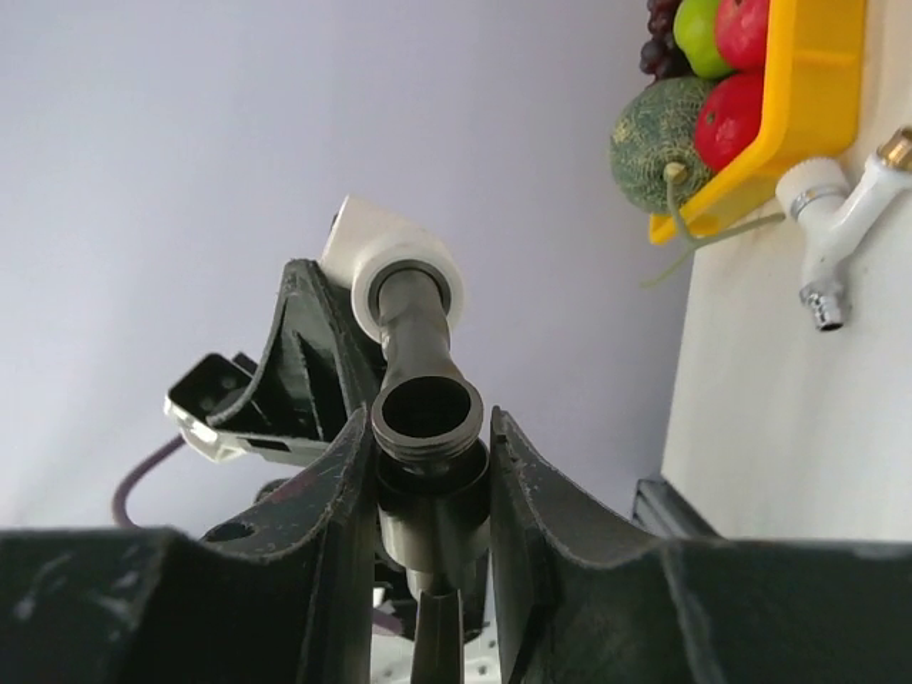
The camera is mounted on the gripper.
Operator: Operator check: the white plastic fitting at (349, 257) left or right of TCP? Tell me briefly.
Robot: Left!
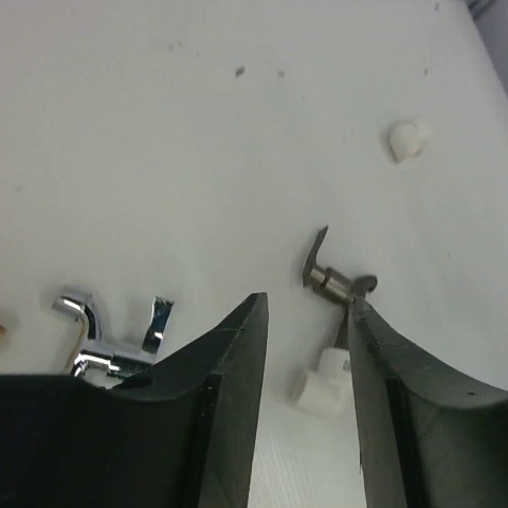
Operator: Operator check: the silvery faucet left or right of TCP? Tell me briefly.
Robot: Left!
